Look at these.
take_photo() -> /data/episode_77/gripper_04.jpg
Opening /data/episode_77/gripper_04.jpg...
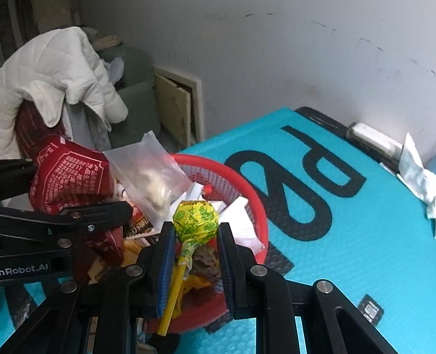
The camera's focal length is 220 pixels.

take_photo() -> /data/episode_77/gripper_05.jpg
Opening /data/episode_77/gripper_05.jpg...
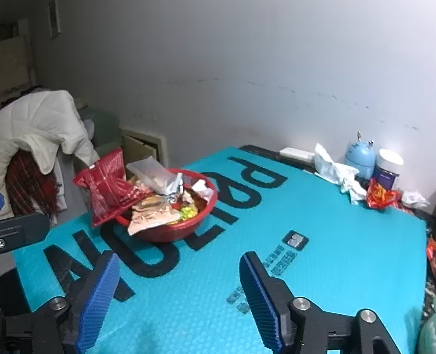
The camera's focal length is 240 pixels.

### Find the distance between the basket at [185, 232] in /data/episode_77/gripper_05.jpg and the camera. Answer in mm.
around 352 mm

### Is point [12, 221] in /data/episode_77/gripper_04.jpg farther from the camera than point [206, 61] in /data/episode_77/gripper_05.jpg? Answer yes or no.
no

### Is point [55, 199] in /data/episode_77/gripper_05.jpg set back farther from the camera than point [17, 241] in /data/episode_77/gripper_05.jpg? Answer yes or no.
yes

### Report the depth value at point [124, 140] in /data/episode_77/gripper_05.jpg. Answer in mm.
around 1237 mm

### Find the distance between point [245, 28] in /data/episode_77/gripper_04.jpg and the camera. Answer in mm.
around 494 mm

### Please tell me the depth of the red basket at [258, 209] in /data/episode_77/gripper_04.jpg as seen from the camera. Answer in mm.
around 187 mm

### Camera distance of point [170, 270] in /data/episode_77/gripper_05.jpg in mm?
around 324 mm

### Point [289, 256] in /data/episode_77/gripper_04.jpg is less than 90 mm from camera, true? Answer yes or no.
no

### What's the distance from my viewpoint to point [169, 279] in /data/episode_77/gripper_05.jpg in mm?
around 310 mm

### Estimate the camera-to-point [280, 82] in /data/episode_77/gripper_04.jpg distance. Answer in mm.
around 511 mm

